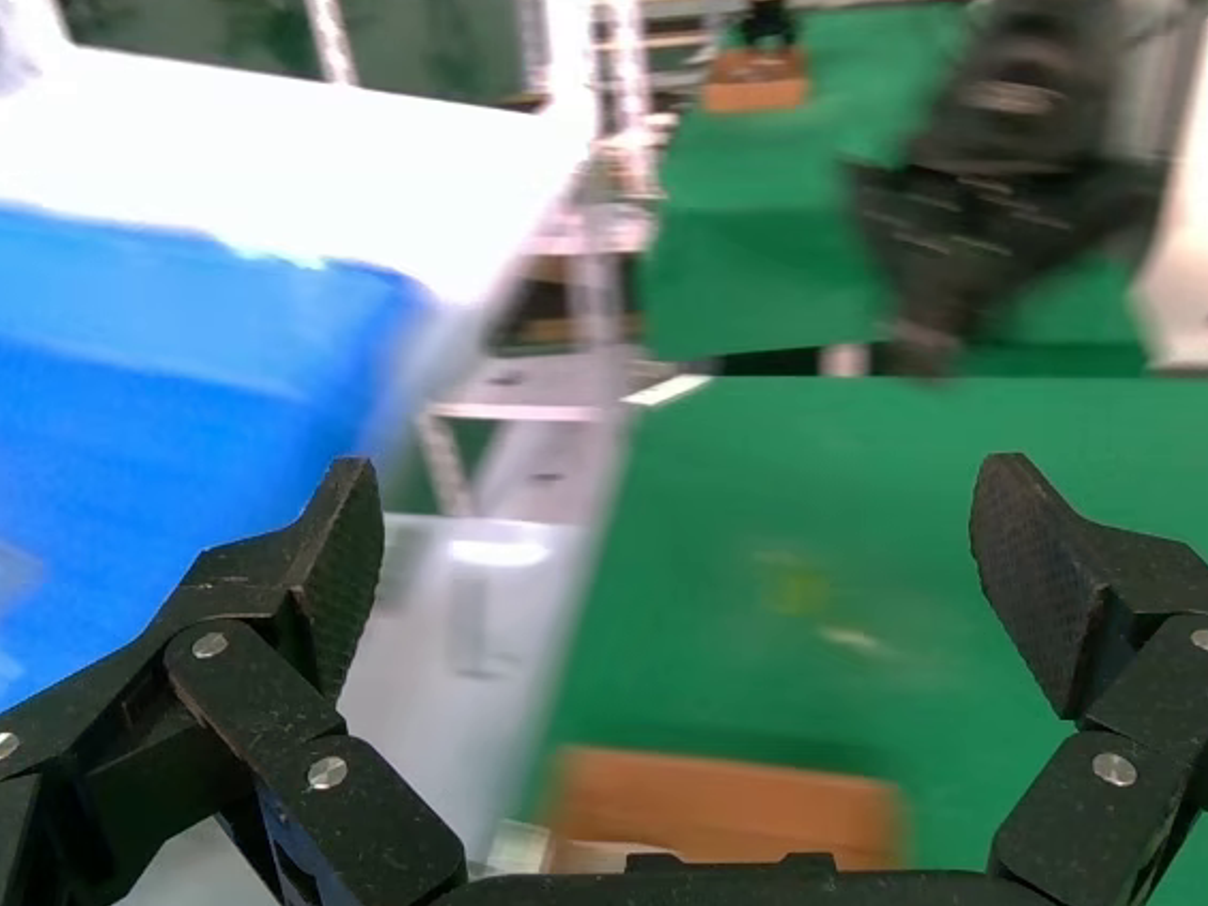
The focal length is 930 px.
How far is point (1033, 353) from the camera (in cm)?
134.7
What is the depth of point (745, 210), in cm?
133.5
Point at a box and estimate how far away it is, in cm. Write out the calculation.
Location: (717, 813)
Edges: (550, 809), (899, 809)
Apparent span = 899 - 550 = 349 px
Actual span: about 20.5 cm
Distance = focal length * actual span / apparent span = 930 * 20.5 / 349 = 54.6 cm
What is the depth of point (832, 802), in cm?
51.1
